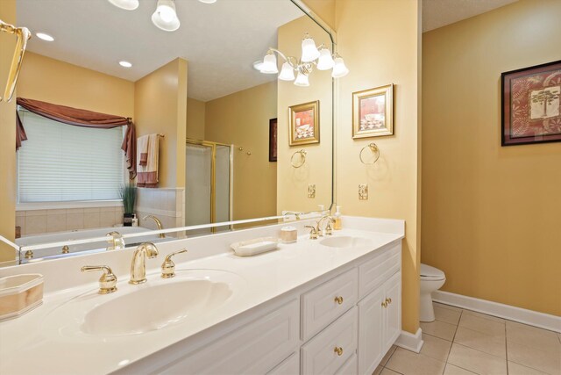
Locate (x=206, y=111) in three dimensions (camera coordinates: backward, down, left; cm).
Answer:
(-128, -37, 36)

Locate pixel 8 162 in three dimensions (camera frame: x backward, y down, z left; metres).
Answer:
(-0.78, -0.07, 0.81)

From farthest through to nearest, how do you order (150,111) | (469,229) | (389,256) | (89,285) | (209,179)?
(469,229) → (389,256) → (209,179) → (150,111) → (89,285)

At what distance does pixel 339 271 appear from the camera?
1.14 meters

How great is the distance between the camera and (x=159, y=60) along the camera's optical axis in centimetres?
110

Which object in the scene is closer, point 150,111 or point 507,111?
point 150,111

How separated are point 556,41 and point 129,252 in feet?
10.7

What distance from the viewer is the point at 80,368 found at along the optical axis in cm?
48

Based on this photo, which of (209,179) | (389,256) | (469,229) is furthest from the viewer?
(469,229)

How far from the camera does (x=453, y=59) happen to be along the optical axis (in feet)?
8.32

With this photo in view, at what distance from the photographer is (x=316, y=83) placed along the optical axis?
2021mm

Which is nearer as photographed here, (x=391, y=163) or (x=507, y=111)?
(x=391, y=163)

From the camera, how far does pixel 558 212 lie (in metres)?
2.05

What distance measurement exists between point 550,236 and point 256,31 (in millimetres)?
2698

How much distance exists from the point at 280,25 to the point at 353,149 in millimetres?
1029

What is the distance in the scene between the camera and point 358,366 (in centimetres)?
129

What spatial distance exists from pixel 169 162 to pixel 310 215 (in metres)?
1.16

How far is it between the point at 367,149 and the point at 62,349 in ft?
6.46

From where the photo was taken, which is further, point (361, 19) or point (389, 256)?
point (361, 19)

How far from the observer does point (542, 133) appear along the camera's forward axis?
6.89 ft

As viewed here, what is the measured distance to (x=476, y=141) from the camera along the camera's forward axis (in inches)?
94.9

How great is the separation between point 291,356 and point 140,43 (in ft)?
4.25

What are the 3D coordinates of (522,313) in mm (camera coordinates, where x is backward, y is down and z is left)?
(-2174, 1045, -2020)
